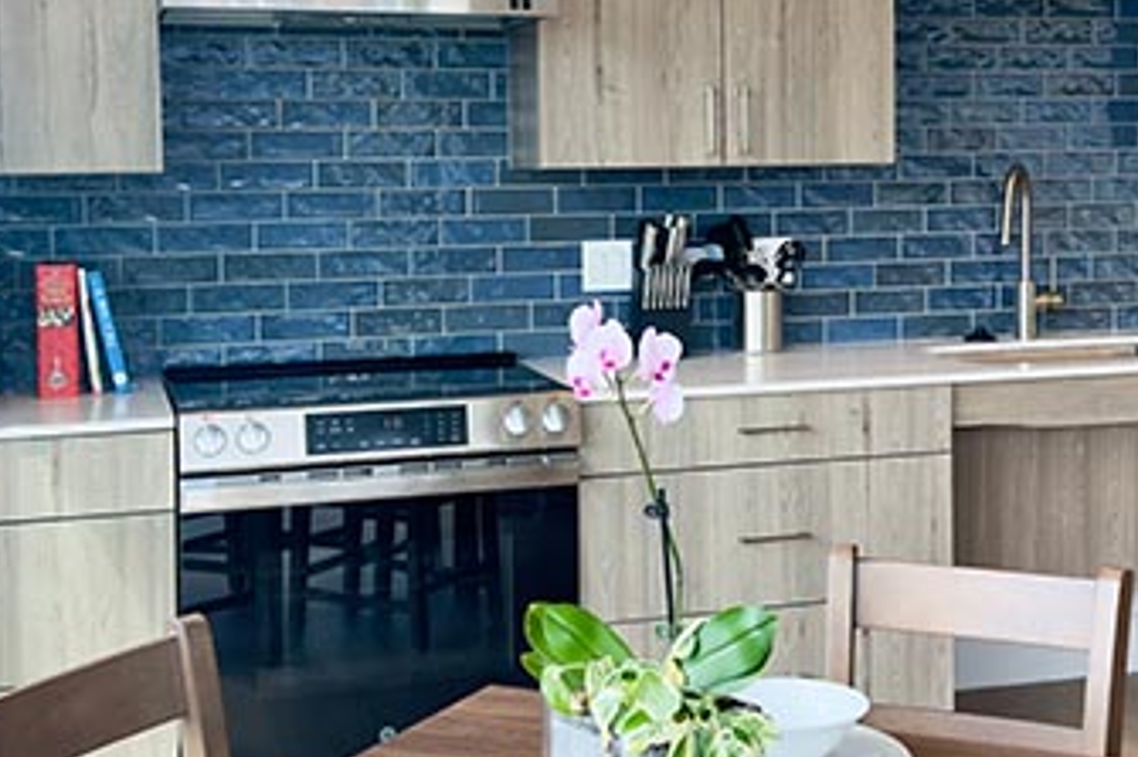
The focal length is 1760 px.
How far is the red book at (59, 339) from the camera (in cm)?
368.8
